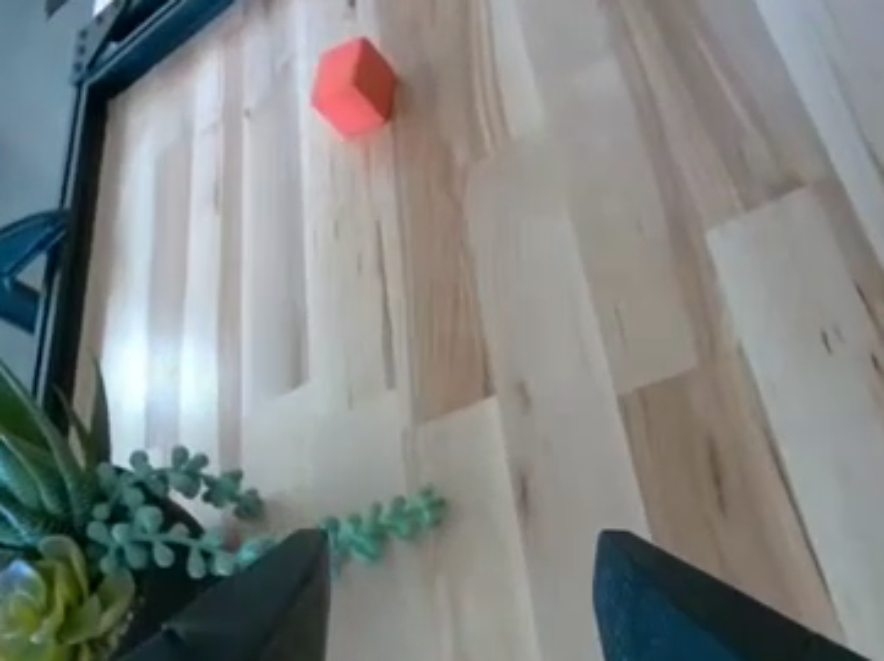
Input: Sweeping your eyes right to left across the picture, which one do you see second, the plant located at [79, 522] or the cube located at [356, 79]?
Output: the plant
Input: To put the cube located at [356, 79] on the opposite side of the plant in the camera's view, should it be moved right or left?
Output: left
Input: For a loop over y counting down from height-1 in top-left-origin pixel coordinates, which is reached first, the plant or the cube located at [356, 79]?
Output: the plant
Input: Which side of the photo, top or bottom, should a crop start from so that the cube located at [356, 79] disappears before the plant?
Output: top
